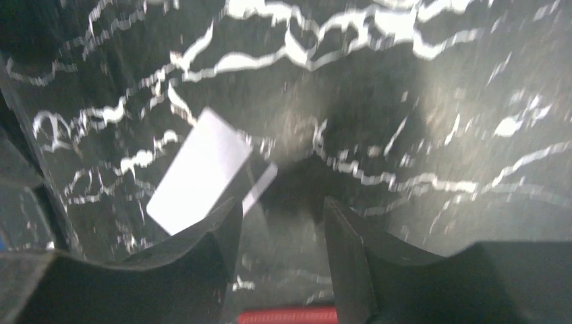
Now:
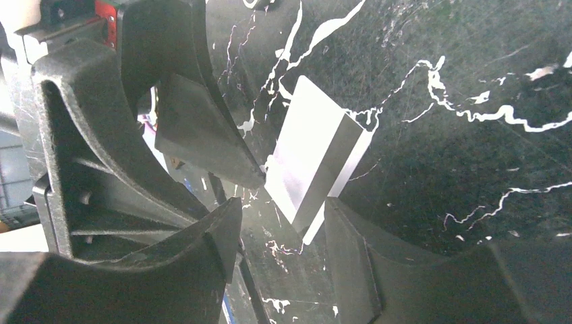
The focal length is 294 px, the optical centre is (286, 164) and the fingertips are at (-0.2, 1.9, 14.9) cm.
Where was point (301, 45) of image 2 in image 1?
[205, 63]
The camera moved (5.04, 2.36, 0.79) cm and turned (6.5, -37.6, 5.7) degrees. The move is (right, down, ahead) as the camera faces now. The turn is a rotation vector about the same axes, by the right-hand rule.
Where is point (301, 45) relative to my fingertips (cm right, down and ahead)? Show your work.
Match in image 1: (205, 63)
Lens distortion: small
With the camera's turn undone = (205, 63) rotated by (-6.5, 37.6, -5.7) degrees = (397, 96)
Shift in x = 397 - 301 = 96 px
Pixels from centre = 397 - 286 = 111 px
Depth = (focal length × move right - pixels from centre × move ahead) / shift = (294 × 5.04 - 111 × 0.79) / 96 = (1481.76 - 87.69) / 96 = 1394.07 / 96 = 14.5 cm
Right of the camera = (x - centre x) × depth / focal length = (301 - 286) × 14.5 / 294 = 0.7 cm
Down from the camera = (y - centre y) × depth / focal length = (45 - 164) × 14.5 / 294 = -5.9 cm
Offset = (right, down, depth) - fingertips = (0.7, -5.9, 14.5) - (-0.2, 1.9, 14.9) = (0.9, -7.8, -0.4) cm
If I closed now, would that point be between the fingertips? no
